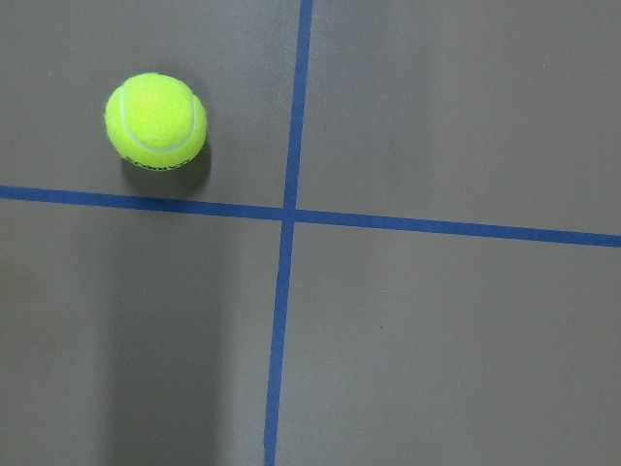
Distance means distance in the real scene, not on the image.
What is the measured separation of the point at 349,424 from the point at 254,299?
0.125 meters

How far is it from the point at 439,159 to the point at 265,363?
217 mm

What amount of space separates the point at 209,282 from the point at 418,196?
7.21 inches

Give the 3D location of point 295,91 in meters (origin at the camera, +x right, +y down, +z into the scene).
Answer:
(-0.012, -0.114, 0.364)

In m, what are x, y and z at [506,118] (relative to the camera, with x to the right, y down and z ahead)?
(0.163, -0.094, 0.374)

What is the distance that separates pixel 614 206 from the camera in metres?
0.376

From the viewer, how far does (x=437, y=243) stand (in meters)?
0.366

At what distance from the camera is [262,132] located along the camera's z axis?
36.2cm

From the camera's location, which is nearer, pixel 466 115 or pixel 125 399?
pixel 125 399

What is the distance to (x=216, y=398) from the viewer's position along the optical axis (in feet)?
1.152

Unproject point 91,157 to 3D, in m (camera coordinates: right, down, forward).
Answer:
(-0.173, -0.058, 0.353)

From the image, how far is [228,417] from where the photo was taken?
0.351 m

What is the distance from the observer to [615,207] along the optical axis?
0.376m

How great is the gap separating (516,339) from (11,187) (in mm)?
422

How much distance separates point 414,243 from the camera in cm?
36.5

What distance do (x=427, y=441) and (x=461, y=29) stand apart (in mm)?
340

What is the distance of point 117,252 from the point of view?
0.351 m

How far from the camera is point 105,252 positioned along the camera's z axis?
1.151 feet

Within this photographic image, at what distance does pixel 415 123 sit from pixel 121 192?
243mm
